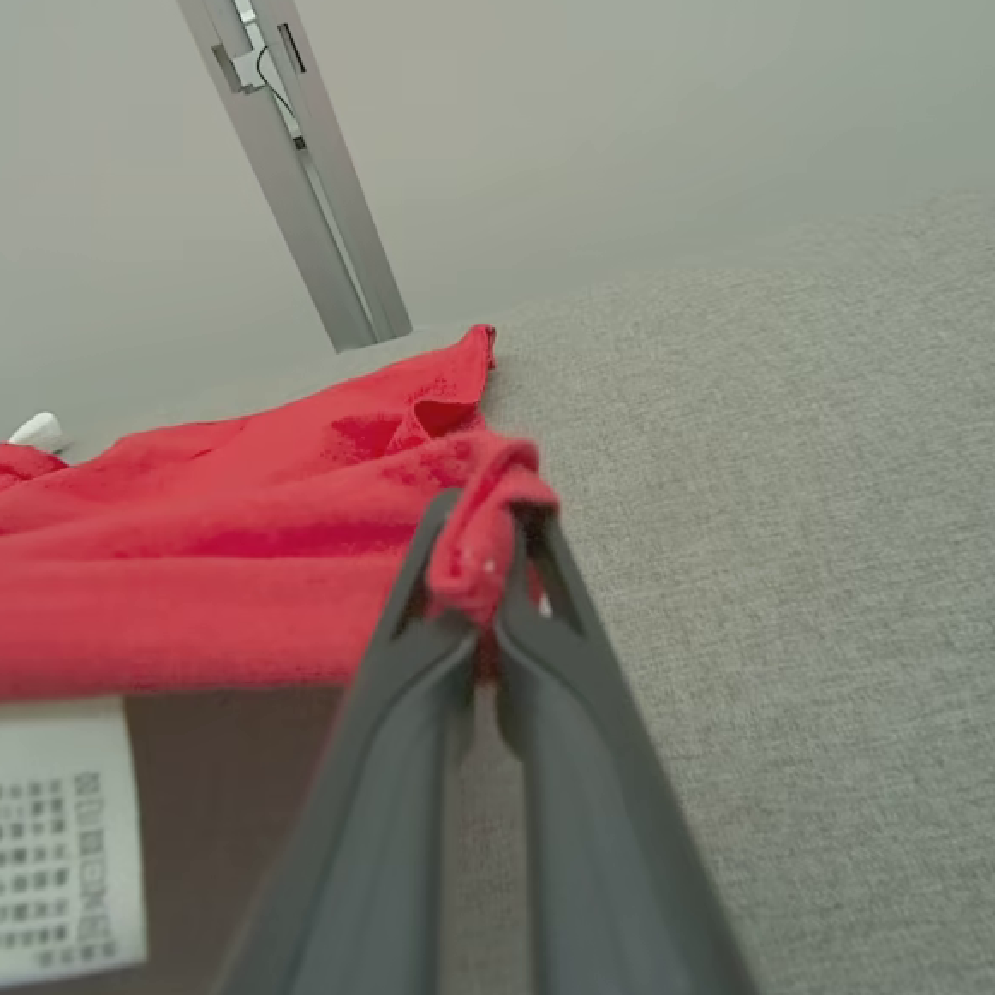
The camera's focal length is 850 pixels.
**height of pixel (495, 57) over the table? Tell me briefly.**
It's 48 millimeters up.

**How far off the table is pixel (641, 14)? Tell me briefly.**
Its height is 48 millimeters.

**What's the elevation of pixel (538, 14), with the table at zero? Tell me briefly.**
Its height is 67 millimeters.

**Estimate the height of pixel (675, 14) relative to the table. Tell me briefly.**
It's 41 millimeters up.

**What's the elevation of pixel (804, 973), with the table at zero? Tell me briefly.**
Its height is 0 millimeters.

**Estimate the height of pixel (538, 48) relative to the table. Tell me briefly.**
Its height is 45 millimeters.

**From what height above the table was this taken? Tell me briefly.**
It's 174 millimeters up.

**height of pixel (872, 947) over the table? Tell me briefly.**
Its height is 0 millimeters.

